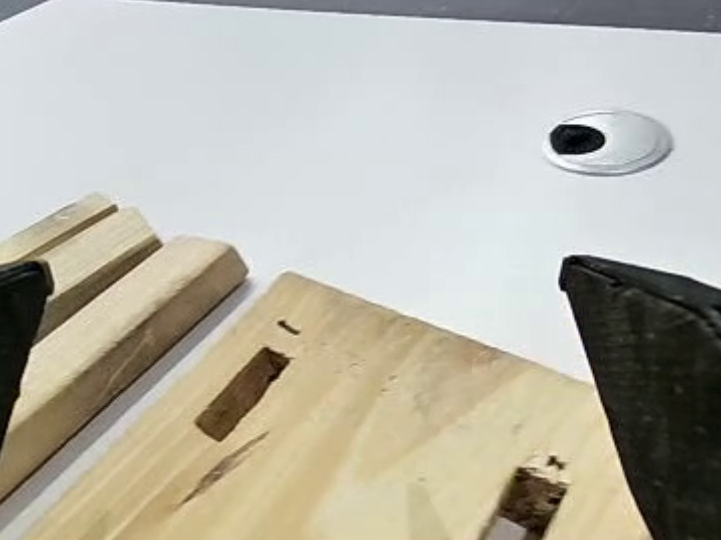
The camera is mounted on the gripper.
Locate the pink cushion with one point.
Not in this picture
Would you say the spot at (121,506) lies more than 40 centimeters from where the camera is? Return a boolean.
False
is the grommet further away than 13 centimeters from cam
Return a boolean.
True
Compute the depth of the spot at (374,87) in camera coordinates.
40.0 centimeters
